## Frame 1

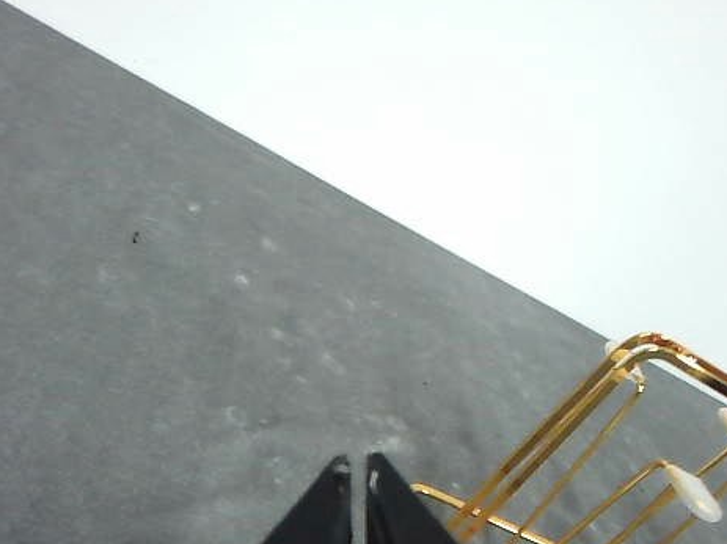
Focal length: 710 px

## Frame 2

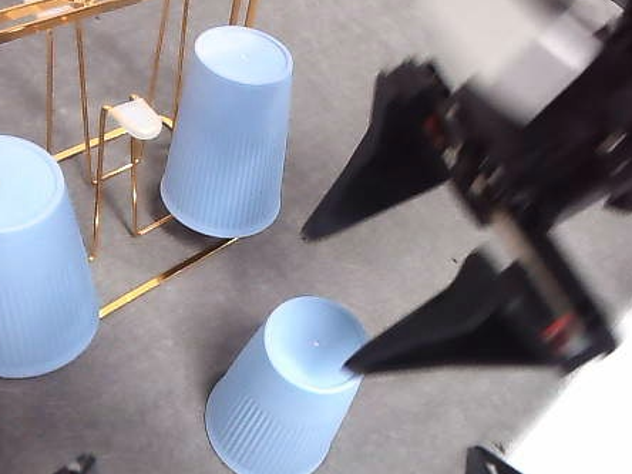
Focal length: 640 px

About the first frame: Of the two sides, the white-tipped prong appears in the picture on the right.
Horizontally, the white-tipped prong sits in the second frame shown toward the left.
